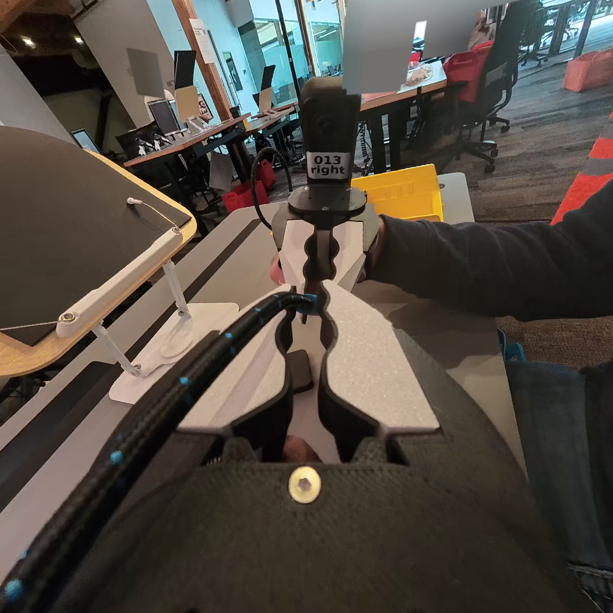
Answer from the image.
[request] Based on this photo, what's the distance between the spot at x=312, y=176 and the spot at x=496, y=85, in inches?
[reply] 103.2 in
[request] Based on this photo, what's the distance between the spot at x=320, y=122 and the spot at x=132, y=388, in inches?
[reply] 18.3 in
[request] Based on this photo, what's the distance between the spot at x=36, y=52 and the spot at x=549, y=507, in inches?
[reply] 348.6 in
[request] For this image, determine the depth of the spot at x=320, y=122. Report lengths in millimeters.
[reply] 202 mm
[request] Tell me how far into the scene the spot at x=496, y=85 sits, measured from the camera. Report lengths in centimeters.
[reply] 189.0 cm
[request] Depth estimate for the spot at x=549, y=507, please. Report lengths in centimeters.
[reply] 22.3 cm
